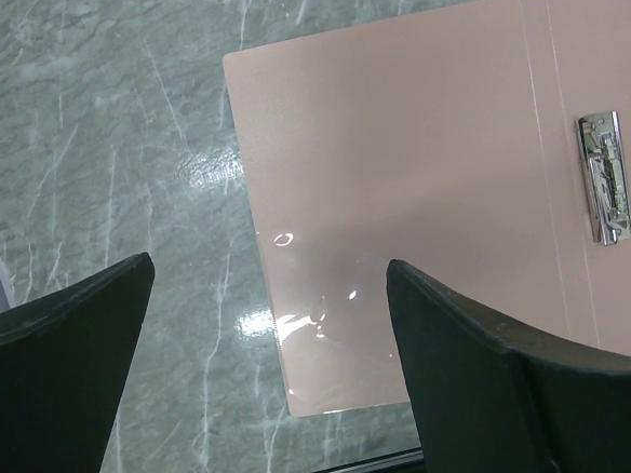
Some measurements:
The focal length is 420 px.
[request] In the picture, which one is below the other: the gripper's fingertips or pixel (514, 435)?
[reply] pixel (514, 435)
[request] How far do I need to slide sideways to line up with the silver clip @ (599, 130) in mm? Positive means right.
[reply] 247
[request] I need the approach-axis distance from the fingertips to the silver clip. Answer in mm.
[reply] 179
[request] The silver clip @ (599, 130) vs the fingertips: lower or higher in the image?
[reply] higher
